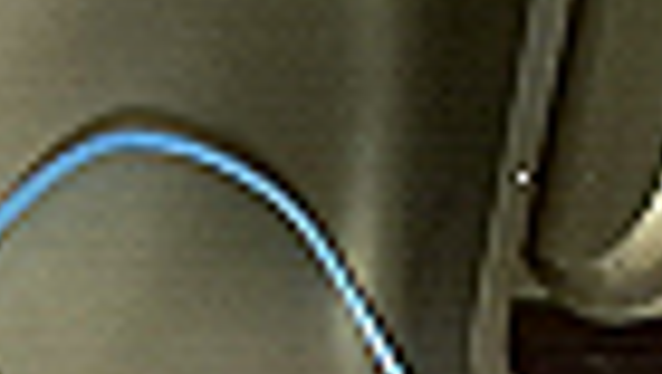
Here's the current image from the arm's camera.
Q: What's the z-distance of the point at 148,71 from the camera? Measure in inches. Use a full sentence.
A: The point at 148,71 appears at a camera distance of 9 inches.
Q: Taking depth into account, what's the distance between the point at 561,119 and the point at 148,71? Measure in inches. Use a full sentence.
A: A straight line from the point at 561,119 to the point at 148,71 would be 4 inches long.
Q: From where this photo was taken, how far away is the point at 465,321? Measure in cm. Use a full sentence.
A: The z-distance from the camera to the point at 465,321 is 24 centimetres.
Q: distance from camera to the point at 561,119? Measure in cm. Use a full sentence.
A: The point at 561,119 has a depth from the camera of 22 centimetres.
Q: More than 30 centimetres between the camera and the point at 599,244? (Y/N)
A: N
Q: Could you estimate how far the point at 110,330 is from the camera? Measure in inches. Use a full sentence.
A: The range from the camera to the point at 110,330 is 9 inches.
